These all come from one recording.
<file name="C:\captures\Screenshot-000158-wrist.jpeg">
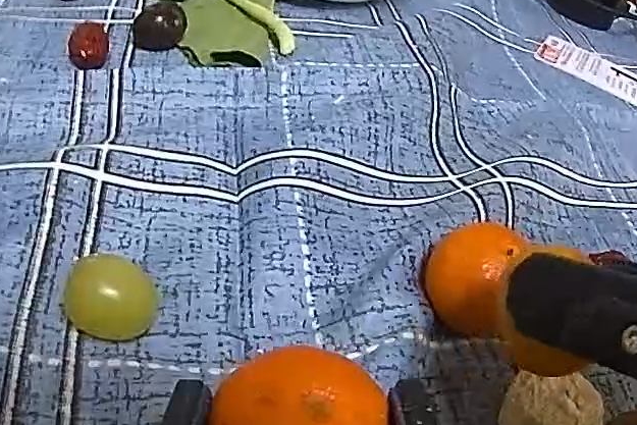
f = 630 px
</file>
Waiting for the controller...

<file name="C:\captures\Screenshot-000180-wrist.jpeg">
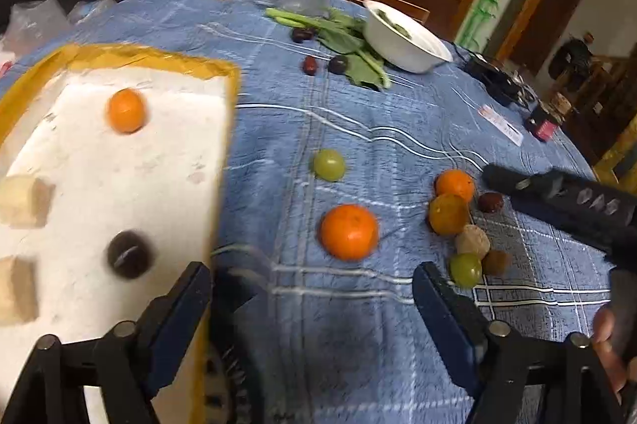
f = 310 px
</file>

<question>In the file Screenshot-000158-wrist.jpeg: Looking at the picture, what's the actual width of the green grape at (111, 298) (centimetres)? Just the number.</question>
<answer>2.7</answer>
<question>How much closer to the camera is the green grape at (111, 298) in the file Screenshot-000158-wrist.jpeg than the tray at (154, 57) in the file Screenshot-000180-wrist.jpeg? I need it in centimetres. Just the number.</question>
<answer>6.5</answer>
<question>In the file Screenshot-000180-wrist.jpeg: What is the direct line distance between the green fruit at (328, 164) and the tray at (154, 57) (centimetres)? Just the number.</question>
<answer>17.9</answer>
